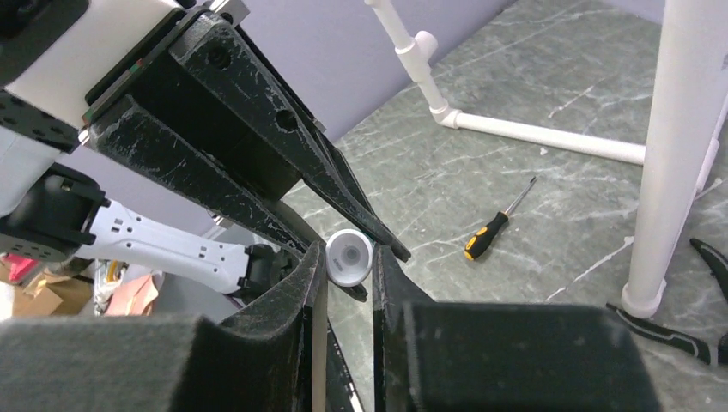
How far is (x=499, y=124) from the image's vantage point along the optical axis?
0.611m

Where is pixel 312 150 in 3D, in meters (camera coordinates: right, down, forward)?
(-0.024, -0.022, 0.154)

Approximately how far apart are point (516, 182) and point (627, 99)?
202mm

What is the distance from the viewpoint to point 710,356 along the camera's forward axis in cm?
37.5

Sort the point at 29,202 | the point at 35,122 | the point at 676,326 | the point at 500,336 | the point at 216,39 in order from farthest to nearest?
the point at 676,326
the point at 29,202
the point at 35,122
the point at 216,39
the point at 500,336

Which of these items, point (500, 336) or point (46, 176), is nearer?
point (500, 336)

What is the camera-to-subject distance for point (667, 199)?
218mm

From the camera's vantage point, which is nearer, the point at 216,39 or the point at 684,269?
the point at 216,39

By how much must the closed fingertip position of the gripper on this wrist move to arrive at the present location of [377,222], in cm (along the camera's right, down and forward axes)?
(0.9, -1.0, 3.0)

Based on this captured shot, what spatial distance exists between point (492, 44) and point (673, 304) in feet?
1.782

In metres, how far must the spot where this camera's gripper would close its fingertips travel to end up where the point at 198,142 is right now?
0.079

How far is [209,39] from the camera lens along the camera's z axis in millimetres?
125

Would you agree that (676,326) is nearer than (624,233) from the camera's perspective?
Yes

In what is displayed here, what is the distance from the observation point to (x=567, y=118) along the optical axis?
58.3cm

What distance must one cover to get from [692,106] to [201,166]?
204 millimetres

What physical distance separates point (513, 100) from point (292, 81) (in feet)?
1.334

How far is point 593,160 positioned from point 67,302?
3112 millimetres

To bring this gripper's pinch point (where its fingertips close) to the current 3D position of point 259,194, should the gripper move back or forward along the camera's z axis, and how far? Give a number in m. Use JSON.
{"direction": "forward", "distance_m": 0.020}

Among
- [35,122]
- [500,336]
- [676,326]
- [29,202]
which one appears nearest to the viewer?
[500,336]

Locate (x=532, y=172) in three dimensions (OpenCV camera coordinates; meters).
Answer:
(0.248, -0.049, 0.568)

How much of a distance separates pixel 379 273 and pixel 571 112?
0.593 m

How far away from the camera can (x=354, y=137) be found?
2.591ft

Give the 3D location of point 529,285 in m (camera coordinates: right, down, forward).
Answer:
(0.212, 0.108, 0.496)

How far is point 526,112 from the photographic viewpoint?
622 millimetres

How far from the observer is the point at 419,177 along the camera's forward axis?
0.664m

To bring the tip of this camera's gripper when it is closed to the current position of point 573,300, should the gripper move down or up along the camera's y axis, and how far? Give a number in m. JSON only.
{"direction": "down", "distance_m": 0.102}

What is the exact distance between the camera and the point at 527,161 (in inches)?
22.82
